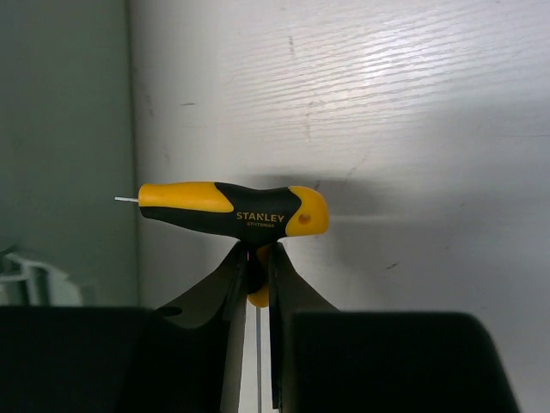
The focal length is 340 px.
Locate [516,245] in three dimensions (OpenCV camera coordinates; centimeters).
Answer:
(11.5, 1.6, 15.9)

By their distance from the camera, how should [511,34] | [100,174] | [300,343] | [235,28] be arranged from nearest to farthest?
[300,343], [511,34], [235,28], [100,174]

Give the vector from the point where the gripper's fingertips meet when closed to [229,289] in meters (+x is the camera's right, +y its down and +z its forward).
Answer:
(-0.006, 0.004, -0.059)

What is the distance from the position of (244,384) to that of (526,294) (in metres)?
0.20

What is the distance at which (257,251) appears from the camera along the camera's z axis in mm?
135

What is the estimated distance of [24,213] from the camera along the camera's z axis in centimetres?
16.2

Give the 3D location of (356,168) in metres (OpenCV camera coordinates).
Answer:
(0.043, -0.023, 0.180)

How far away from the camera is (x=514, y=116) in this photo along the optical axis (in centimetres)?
14.6

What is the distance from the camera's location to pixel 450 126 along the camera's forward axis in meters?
0.16

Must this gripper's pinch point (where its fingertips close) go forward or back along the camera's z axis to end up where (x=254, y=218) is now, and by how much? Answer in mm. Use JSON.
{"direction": "back", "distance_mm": 19}

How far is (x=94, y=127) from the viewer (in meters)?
0.20

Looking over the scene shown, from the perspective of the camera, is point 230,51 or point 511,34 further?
point 230,51

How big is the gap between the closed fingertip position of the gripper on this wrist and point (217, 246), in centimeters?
9.1

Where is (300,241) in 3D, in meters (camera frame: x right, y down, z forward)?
(0.015, 0.018, 0.206)

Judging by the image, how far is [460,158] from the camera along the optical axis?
0.522 ft

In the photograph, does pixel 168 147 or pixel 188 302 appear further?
pixel 168 147

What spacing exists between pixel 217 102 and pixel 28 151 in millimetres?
101

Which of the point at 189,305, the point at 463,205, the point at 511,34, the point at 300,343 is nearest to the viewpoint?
the point at 300,343

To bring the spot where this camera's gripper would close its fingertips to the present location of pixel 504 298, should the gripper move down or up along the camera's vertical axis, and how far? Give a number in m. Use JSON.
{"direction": "down", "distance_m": 0.027}

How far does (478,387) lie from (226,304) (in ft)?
0.19

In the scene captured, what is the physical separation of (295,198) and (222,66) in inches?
4.32

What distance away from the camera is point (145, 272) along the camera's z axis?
0.27 metres

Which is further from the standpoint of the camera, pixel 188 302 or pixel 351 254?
pixel 351 254

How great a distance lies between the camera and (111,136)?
210 millimetres

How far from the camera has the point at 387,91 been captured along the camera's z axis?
0.537 feet

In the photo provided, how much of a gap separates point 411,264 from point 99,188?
0.19m

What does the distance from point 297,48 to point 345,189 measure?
79 mm
